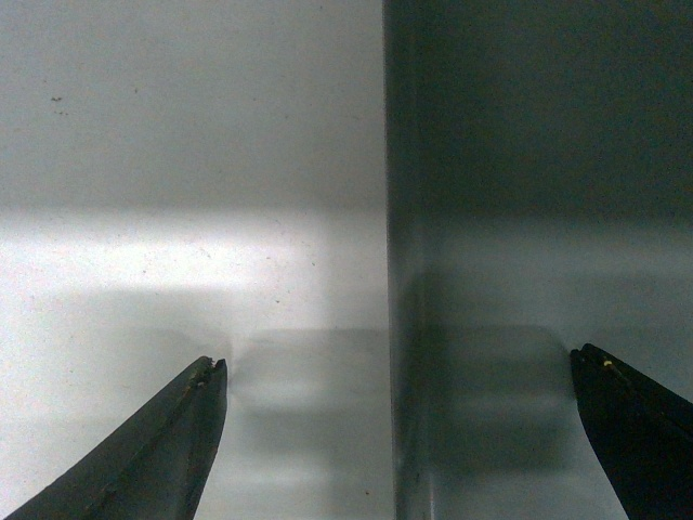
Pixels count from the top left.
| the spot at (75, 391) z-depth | 4.2 inches. |
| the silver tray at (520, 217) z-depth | 4.3 inches. |
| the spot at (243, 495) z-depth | 4.1 inches. |
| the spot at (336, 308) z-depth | 4.2 inches. |
